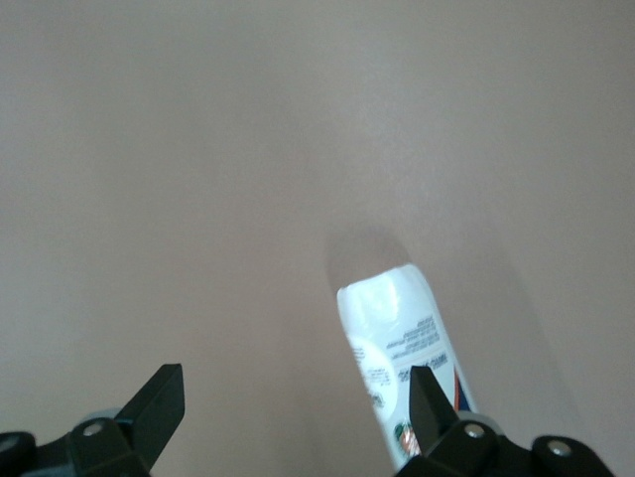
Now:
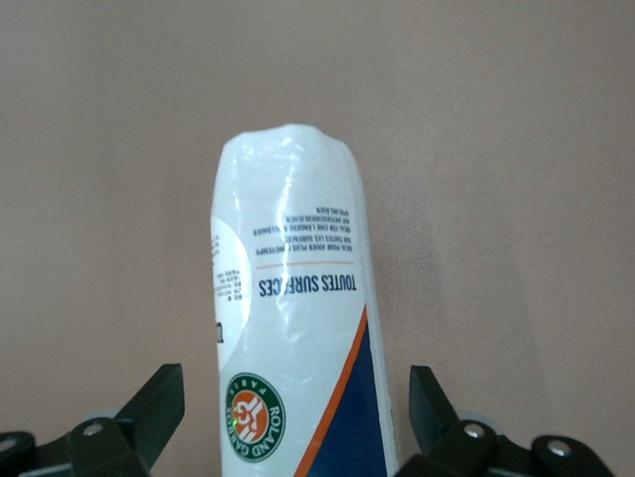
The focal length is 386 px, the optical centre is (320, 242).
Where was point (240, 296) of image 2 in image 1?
[389, 383]
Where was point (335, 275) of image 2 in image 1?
[436, 358]
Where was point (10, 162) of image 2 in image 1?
[162, 299]
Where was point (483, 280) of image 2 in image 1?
[512, 317]
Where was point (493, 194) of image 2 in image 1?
[506, 259]
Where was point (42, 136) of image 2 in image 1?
[178, 276]
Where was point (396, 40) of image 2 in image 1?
[416, 159]
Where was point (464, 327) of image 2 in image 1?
[506, 349]
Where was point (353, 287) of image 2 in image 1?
[446, 360]
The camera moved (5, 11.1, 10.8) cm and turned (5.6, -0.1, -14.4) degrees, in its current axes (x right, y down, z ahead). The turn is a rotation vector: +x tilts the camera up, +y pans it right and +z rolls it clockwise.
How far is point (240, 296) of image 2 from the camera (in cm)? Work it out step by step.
Same point in image 1: (389, 383)
Lens distortion: small
With the camera's turn undone = (389, 383) rotated by (-5.6, 0.1, 14.4) degrees = (349, 441)
Shift in y = 441 - 296 = 145 px
Pixels from centre = 441 - 242 = 199 px
Depth = (focal length * move down - pixels from centre * move ahead) / shift = (386 * 11.1 - 199 * 10.8) / 145 = (4284.6 - 2149.2) / 145 = 2135.4 / 145 = 14.7 cm
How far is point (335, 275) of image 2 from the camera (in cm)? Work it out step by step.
Same point in image 1: (436, 358)
Lens distortion: small
With the camera's turn undone = (436, 358) rotated by (-5.6, 0.1, 14.4) degrees = (403, 427)
Shift in y = 427 - 275 = 152 px
Pixels from centre = 427 - 242 = 185 px
Depth = (focal length * move down - pixels from centre * move ahead) / shift = (386 * 11.1 - 185 * 10.8) / 152 = (4284.6 - 1998) / 152 = 2286.6 / 152 = 15.0 cm
